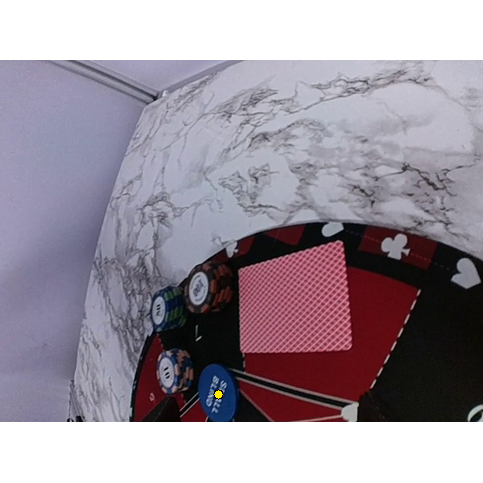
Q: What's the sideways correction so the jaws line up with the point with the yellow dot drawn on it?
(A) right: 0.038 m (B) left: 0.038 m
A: B
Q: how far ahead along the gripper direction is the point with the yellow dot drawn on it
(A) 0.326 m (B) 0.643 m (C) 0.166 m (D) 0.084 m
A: D
